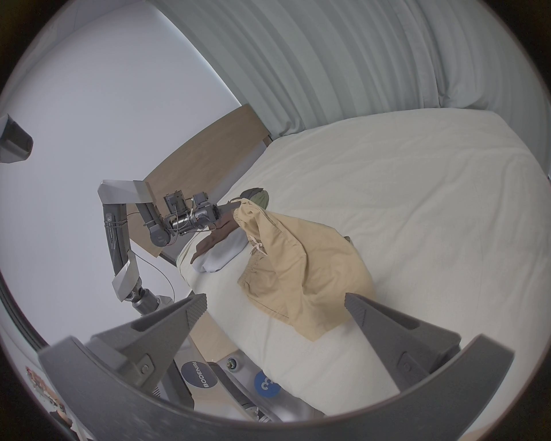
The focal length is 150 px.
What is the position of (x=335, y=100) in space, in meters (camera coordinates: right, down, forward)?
(0.462, -0.924, 0.904)

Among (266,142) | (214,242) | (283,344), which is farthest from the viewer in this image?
(266,142)

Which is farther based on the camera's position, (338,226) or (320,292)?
(338,226)

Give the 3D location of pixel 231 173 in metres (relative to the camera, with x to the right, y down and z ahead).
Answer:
(-0.375, -0.408, 1.220)

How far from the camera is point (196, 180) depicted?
989 millimetres

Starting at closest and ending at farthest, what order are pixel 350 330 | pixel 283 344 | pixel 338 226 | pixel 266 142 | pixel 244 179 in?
pixel 350 330
pixel 283 344
pixel 338 226
pixel 244 179
pixel 266 142

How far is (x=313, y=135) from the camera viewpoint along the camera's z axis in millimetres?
1031

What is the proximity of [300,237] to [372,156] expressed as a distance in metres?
0.48

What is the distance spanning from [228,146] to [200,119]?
34.9 centimetres

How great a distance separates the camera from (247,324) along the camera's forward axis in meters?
0.36

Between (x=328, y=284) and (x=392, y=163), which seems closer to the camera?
(x=328, y=284)

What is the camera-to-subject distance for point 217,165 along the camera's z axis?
109.3 cm

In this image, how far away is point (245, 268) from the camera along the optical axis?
1.669 ft

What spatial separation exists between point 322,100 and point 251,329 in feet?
4.69

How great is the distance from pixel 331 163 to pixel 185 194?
940 mm

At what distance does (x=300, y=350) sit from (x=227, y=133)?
4.645ft

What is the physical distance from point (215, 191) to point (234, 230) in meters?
0.64

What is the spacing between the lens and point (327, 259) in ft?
1.03

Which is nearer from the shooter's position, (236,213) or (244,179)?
(236,213)

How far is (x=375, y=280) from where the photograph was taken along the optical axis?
271 mm

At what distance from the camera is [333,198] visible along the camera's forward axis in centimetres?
49.7

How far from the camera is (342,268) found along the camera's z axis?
10.96 inches

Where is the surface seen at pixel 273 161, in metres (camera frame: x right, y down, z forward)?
(-0.013, -0.434, 1.037)
